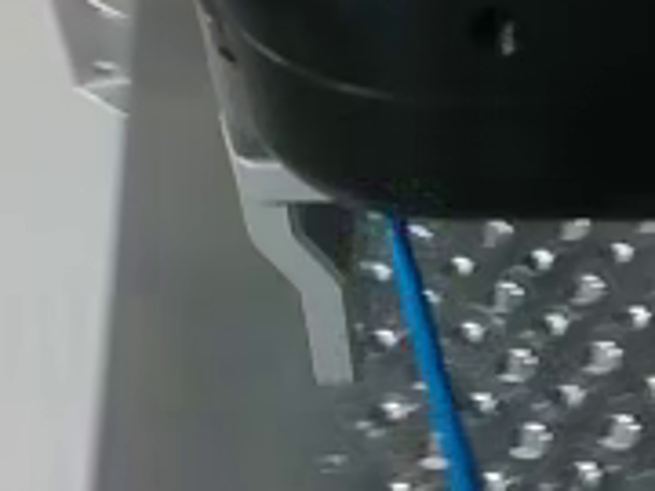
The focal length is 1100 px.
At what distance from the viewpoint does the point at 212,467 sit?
9.31 inches

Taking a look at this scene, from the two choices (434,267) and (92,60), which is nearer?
(434,267)

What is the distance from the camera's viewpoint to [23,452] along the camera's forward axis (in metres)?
0.25

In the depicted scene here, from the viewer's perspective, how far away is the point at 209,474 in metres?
0.24

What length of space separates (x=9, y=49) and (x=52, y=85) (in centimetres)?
2.6

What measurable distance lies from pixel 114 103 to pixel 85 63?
0.02 m

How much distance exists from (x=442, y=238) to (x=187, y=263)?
6.2cm

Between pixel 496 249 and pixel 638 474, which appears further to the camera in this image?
pixel 496 249

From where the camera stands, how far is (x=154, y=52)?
323mm

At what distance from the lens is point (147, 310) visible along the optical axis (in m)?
0.27

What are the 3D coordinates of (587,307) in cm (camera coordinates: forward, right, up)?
(25.7, 6.1, -1.5)

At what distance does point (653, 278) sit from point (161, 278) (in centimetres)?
11.8

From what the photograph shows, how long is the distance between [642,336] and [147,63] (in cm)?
15.8

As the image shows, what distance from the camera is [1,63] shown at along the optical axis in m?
0.36

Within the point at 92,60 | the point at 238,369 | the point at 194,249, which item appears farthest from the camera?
the point at 92,60

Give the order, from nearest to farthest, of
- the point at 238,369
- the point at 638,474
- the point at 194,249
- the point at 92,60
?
the point at 638,474
the point at 238,369
the point at 194,249
the point at 92,60

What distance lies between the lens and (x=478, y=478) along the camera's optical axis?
22.9 centimetres

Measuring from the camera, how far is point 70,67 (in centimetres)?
35.4

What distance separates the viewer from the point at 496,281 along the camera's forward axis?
263 mm

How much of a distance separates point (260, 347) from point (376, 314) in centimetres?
2.8

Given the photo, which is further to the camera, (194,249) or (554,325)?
(194,249)

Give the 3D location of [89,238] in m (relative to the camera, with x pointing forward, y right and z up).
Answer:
(0.291, -0.060, 0.002)

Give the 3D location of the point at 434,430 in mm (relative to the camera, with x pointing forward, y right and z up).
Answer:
(237, 23, -40)
